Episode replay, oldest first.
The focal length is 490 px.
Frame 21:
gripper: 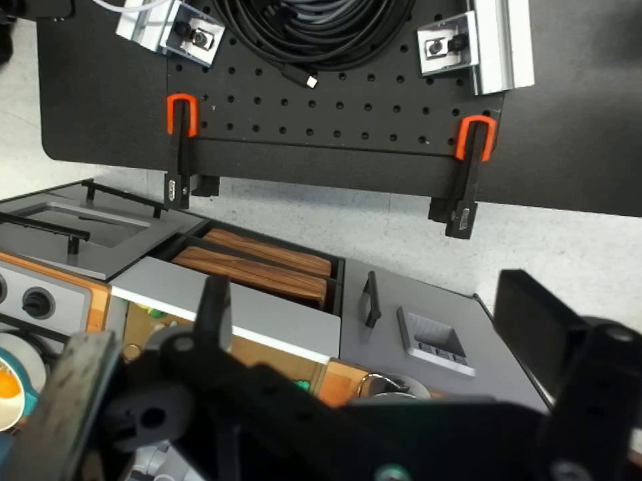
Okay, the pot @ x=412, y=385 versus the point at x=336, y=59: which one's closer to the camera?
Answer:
The point at x=336, y=59, it seems.
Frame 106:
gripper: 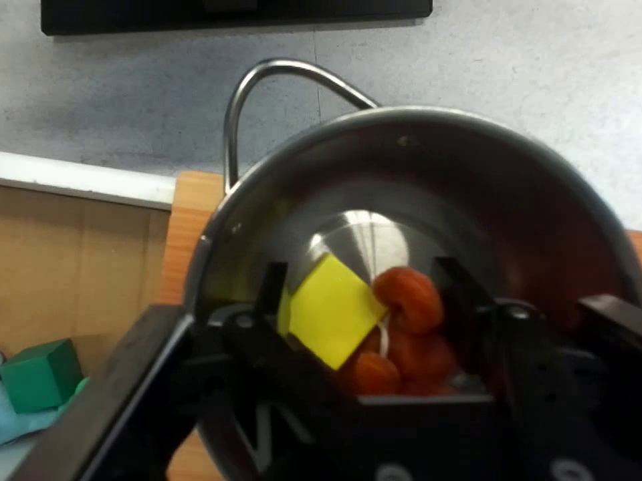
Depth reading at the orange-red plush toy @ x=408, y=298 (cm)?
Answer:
It's about 16.9 centimetres away.
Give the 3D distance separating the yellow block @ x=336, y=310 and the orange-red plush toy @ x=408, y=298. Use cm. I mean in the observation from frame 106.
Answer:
I'd say 2.8 centimetres.
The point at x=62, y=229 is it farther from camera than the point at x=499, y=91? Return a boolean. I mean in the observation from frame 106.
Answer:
False
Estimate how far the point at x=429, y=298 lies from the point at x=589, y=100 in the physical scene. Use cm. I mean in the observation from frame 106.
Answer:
Straight line: 78.3 centimetres.
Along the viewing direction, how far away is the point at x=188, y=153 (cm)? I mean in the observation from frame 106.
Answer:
Around 78.3 centimetres.
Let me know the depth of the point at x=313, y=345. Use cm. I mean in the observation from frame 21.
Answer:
The camera is 71.1 centimetres from the point at x=313, y=345.
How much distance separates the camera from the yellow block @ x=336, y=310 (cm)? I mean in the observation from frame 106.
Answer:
About 18.2 centimetres.
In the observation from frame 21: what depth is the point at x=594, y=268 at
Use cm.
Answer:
Looks like 119.5 centimetres.
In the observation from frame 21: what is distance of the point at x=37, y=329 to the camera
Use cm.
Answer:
The point at x=37, y=329 sits about 72.2 centimetres away.
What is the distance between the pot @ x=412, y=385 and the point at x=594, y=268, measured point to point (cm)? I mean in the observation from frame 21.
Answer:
The distance is about 77.0 centimetres.
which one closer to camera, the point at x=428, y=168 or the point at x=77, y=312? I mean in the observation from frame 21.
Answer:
The point at x=428, y=168 is the nearer one.
